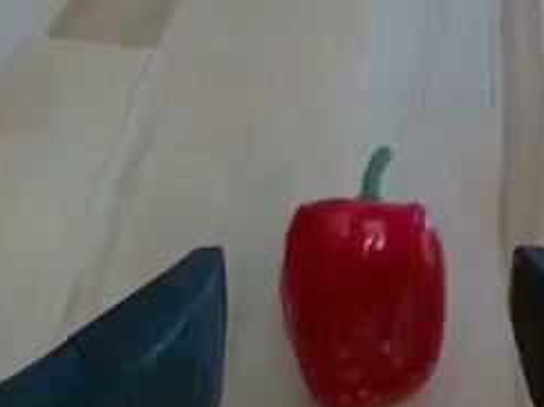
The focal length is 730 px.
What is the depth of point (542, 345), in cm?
9.4
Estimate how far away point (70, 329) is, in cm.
13.8
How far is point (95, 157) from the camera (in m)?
0.162
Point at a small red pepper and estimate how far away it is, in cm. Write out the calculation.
Pixel: (366, 300)
Endpoints: (283, 280), (446, 280)
Apparent size = 446 − 283 = 163 px
Physical size ≈ 2.7 cm
Distance = focal length × physical size ÷ apparent size = 730 × 2.7 ÷ 163 = 12.1 cm
